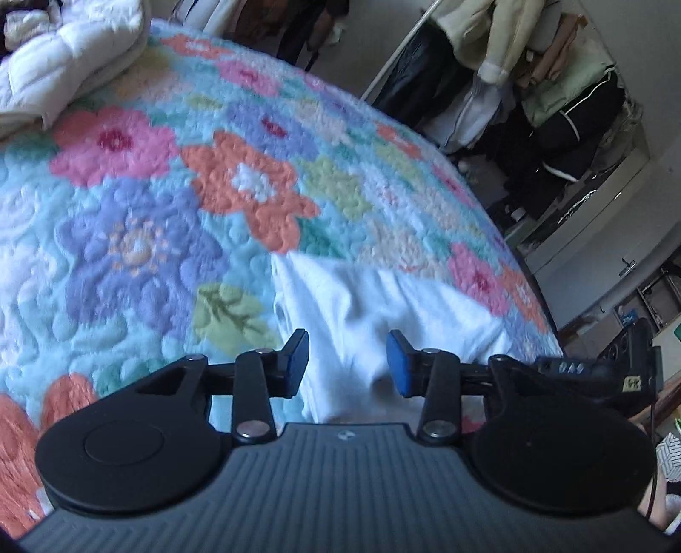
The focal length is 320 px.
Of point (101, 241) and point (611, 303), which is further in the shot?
point (611, 303)

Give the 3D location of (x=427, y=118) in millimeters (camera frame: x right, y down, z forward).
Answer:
(367, -643, 1271)

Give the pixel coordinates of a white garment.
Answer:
(383, 306)

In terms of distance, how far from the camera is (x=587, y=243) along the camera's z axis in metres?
2.50

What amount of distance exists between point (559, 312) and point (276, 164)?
10.288 ft

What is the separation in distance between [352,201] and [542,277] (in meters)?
3.23

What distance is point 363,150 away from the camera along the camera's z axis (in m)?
0.61

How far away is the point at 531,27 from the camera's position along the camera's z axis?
2.441 ft

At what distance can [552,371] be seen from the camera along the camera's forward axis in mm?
199

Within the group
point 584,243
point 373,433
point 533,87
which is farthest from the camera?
point 584,243

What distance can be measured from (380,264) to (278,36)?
1.00 metres

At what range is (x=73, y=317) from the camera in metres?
0.15

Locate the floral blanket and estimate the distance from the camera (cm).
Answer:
(170, 213), 24.7 cm

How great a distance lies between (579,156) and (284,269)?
5.163 ft

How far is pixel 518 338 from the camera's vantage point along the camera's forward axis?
0.49 m

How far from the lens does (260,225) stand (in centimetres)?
30.8

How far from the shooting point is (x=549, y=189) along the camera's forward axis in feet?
4.78

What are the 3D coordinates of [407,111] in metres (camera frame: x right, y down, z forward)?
(0.255, -0.624, 1.182)

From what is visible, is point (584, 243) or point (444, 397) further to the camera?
point (584, 243)
